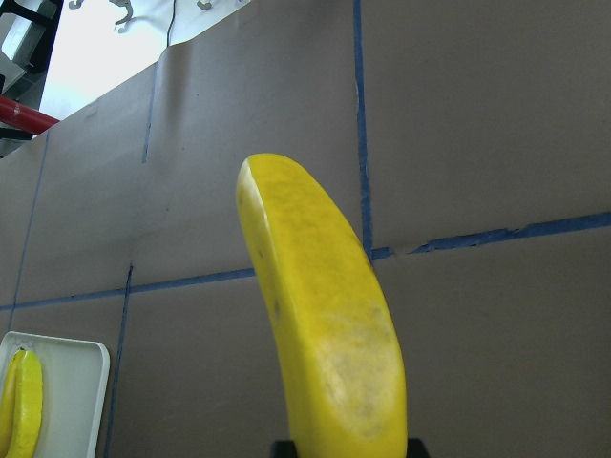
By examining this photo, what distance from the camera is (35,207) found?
932mm

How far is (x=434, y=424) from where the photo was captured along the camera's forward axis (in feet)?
1.135

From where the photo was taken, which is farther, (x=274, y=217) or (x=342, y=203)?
(x=342, y=203)

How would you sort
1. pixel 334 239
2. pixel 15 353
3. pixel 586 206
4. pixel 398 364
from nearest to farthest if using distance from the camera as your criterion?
1. pixel 398 364
2. pixel 334 239
3. pixel 586 206
4. pixel 15 353

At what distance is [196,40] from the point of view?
0.700 meters

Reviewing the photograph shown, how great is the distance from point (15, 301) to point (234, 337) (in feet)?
2.053

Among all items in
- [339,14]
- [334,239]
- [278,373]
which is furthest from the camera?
[339,14]

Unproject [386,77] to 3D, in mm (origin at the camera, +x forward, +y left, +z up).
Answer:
(457, -82, 155)

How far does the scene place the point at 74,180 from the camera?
847mm

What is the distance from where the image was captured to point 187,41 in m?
0.715

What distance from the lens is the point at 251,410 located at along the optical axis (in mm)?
457

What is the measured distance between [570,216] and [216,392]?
390mm

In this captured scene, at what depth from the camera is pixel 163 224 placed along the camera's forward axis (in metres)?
0.632

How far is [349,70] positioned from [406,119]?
10.4cm

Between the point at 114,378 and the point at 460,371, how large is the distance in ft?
1.581

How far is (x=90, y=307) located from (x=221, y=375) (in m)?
0.324

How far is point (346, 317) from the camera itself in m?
0.127

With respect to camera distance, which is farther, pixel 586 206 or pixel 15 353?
pixel 15 353

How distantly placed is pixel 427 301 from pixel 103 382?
478 millimetres

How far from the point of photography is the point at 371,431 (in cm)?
11.3

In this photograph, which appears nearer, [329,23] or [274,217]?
[274,217]

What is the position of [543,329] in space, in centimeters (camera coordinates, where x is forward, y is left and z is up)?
(31.7, -17.0, -7.4)

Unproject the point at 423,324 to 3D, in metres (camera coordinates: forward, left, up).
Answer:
(0.371, -0.098, -0.082)
